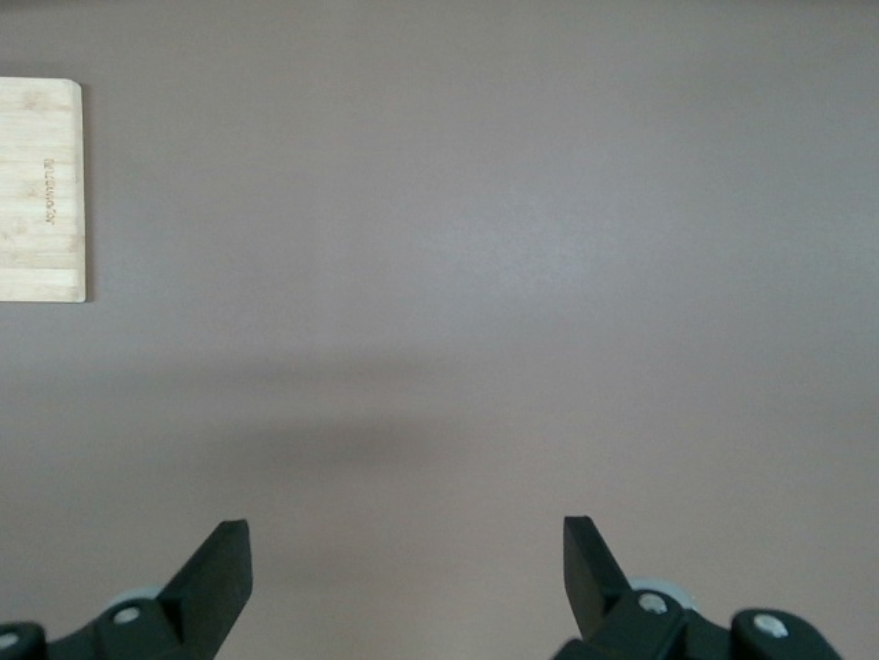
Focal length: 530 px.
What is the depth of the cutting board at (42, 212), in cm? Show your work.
True size ≈ 23.8 cm
Opposite edges: (42, 79), (42, 300)
Size in pixels = 300 − 79 = 221 px
Depth = focal length × true size ÷ size in pixels = 530 × 23.8 ÷ 221 = 57.1 cm
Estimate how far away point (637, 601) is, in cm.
10.6
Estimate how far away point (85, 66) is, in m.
0.577
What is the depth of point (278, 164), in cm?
58.5
